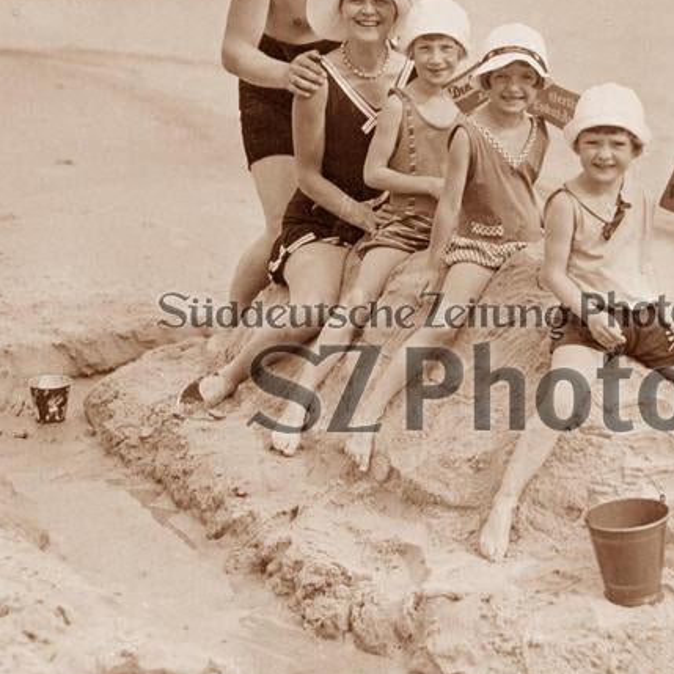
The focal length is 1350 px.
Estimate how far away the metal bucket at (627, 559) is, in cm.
308.6
